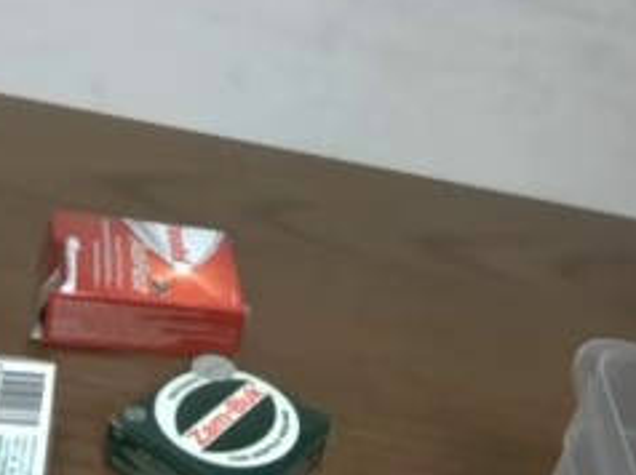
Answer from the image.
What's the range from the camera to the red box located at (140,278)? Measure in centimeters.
About 38.5 cm from the camera.
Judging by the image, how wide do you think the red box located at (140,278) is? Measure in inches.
About 3.4 in, judging by the image.
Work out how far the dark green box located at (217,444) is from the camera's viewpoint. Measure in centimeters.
Estimated at 32.0 cm.
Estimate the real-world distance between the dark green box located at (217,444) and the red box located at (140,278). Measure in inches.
Best guess: 3.9 in.
